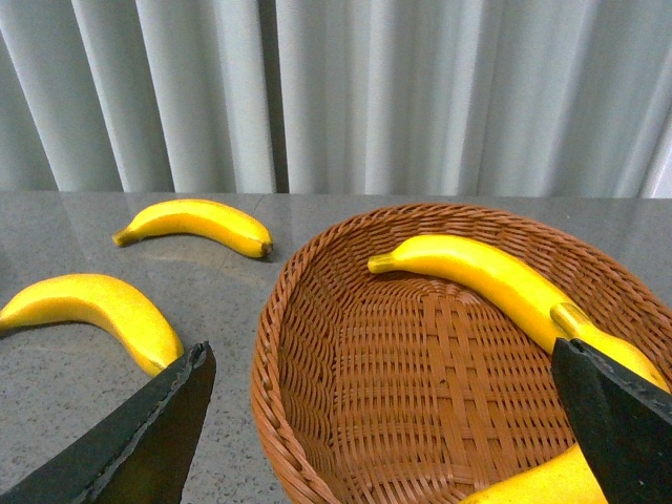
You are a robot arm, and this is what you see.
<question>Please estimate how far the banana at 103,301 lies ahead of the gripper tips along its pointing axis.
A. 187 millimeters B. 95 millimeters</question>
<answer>A</answer>
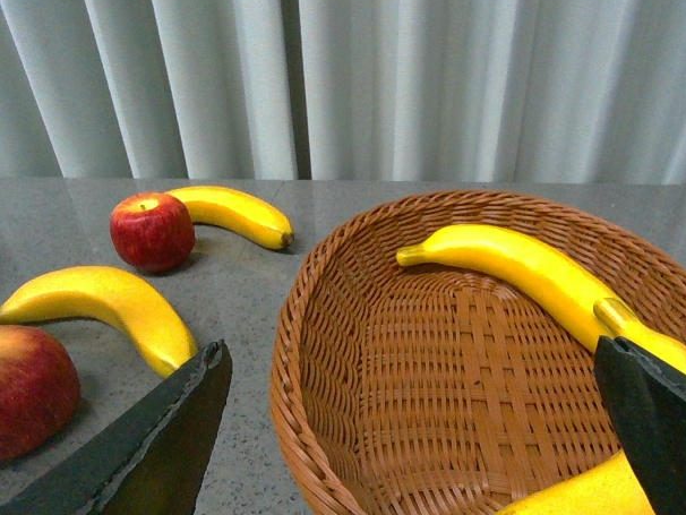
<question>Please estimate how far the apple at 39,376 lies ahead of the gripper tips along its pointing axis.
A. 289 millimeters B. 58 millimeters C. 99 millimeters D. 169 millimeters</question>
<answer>C</answer>
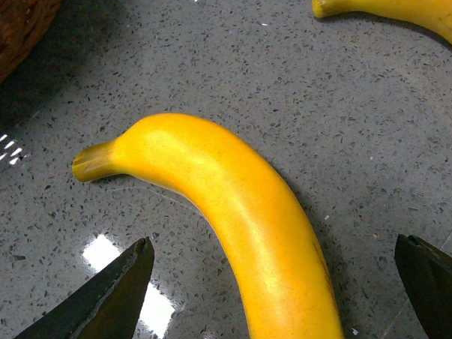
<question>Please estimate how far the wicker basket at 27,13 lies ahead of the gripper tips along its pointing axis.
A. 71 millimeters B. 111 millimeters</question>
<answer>B</answer>
